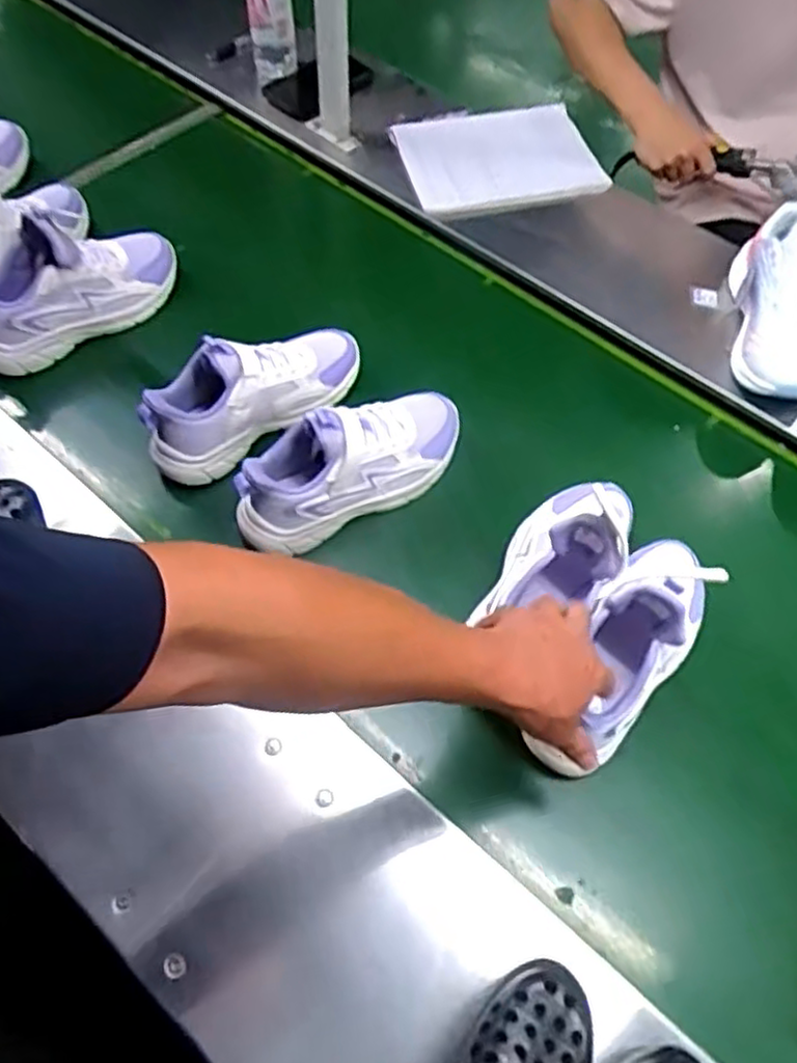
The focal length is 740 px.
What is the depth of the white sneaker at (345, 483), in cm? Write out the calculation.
Edge pixels: (236, 520), (458, 412)
Physical span across the view: about 24.7 cm
Apparent span = sqrt((458 - 236)^2 + (520 - 412)^2) = 247 px
Depth = focal length * physical span / apparent span = 740 * 24.7 / 247 = 74.0 cm
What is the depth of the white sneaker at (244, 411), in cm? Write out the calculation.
Edge pixels: (153, 461), (350, 334)
Physical span across the view: about 25.0 cm
Apparent span = sqrt((350 - 153)^2 + (461 - 334)^2) = 234 px
Depth = focal length * physical span / apparent span = 740 * 25.0 / 234 = 79.1 cm
